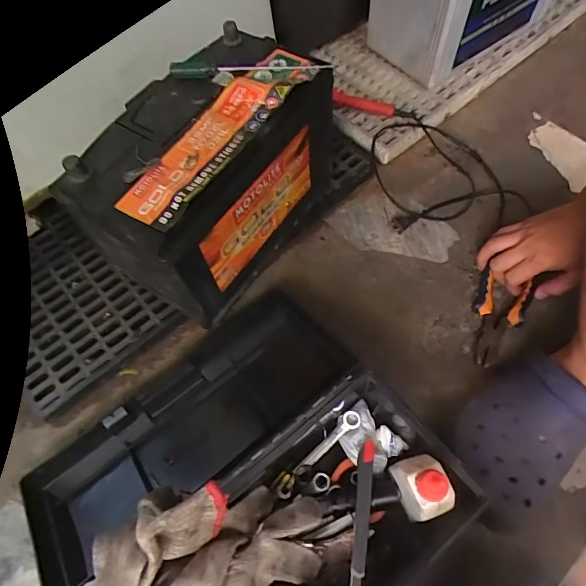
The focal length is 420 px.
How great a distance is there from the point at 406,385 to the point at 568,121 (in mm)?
550

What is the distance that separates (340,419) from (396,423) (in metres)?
0.064

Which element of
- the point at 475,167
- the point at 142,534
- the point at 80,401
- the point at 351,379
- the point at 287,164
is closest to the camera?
the point at 142,534

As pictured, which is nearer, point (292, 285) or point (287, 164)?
point (287, 164)

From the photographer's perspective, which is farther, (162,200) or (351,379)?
(351,379)

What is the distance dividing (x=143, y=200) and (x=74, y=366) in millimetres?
277

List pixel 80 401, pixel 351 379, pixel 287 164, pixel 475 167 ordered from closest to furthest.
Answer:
pixel 351 379 → pixel 287 164 → pixel 80 401 → pixel 475 167

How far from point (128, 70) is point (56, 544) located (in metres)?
0.549

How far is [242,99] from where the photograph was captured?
0.464m

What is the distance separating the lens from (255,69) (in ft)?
1.580

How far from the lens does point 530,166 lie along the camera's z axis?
0.679 meters

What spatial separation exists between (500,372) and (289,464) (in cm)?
28.1

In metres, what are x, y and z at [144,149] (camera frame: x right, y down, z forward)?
(-0.153, -0.149, 0.440)

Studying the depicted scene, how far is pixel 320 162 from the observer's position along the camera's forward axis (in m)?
0.603

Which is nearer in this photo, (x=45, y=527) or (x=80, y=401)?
(x=45, y=527)

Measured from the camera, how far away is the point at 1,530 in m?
0.495

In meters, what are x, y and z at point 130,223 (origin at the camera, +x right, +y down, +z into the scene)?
(-0.153, -0.065, 0.399)

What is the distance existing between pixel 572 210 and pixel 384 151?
0.929 feet

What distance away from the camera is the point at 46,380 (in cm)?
55.0

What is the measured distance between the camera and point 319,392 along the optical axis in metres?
0.531

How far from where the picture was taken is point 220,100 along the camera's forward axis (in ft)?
1.521

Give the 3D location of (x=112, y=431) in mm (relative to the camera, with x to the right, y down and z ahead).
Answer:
(-220, 169, 517)

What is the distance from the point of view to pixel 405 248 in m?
0.634
